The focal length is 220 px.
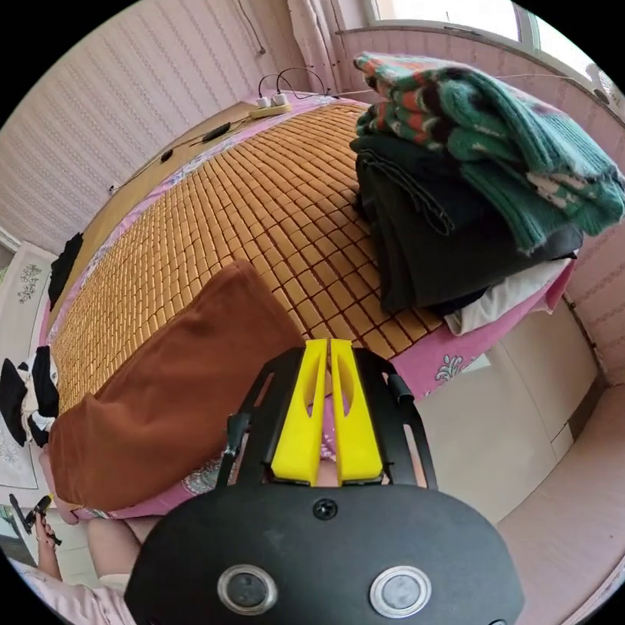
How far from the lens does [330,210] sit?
1.059ft

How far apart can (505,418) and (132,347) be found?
3.578 feet

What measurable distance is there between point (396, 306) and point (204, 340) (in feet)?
0.81

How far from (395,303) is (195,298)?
28.4 cm

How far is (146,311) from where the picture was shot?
0.36 metres

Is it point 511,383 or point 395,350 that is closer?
point 395,350

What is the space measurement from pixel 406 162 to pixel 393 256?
92mm

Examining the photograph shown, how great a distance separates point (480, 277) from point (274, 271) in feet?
0.82

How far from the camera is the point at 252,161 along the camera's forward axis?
1.569 feet

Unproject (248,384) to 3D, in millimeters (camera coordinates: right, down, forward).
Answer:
(-78, 84, 243)

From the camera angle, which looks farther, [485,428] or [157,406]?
[485,428]

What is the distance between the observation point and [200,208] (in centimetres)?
44.9

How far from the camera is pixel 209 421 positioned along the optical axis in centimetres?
23.7

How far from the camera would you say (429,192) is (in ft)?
0.52

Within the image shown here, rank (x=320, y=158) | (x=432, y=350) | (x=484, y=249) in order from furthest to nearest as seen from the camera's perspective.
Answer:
(x=320, y=158)
(x=432, y=350)
(x=484, y=249)

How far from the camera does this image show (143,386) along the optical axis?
10.60 inches

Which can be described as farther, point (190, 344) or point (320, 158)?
point (320, 158)

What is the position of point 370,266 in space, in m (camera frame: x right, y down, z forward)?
(0.072, -0.059, 0.266)

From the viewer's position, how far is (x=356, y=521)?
34mm

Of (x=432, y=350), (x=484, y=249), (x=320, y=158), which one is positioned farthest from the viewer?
(x=320, y=158)

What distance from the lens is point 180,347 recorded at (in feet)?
0.91

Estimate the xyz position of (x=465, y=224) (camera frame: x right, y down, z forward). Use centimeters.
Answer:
(13.3, -8.3, 15.6)

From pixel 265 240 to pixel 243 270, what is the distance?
67mm
